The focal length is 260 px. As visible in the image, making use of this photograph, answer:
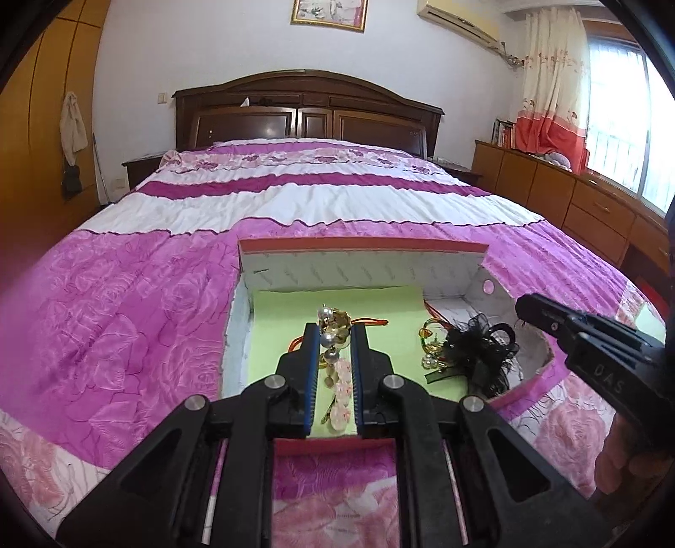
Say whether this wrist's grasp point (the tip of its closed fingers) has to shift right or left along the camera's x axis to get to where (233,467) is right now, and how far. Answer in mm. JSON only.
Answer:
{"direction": "left", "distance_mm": 23}

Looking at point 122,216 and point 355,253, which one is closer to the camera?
point 355,253

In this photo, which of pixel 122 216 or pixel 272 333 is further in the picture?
pixel 122 216

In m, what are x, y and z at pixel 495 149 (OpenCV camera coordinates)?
(1.378, -1.022, 1.727)

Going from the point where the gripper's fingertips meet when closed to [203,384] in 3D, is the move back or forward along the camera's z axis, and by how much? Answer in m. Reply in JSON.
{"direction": "forward", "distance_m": 0.047}

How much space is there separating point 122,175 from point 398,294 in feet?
7.478

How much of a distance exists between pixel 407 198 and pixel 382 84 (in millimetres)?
1513

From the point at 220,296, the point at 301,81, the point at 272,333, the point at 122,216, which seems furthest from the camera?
the point at 301,81

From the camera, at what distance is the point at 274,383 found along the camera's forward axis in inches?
3.03

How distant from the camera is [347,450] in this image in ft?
0.477

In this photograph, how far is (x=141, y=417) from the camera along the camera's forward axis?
0.440 feet

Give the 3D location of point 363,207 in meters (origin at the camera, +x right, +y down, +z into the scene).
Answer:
(0.067, -0.141, 0.580)

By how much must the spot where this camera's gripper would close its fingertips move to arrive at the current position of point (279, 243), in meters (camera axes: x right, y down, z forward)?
(-0.048, -0.058, 0.098)

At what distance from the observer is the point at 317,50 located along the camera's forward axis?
53.75 inches

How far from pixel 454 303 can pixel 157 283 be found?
0.367 m

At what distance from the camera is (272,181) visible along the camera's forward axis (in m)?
0.747

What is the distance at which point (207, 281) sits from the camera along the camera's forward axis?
28.3 cm

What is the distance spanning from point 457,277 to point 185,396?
30.7 cm

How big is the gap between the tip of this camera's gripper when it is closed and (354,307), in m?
0.142

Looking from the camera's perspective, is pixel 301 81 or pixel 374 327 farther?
pixel 301 81

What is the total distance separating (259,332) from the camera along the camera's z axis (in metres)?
0.242

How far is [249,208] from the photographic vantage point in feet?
1.719

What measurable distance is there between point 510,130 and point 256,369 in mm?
2625

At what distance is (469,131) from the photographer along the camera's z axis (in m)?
1.874

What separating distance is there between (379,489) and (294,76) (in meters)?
2.004

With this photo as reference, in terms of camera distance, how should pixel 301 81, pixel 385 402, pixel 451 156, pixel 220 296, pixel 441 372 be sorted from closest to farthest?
pixel 385 402 < pixel 441 372 < pixel 220 296 < pixel 301 81 < pixel 451 156

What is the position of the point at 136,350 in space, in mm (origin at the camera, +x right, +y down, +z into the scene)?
(-190, 79, 187)
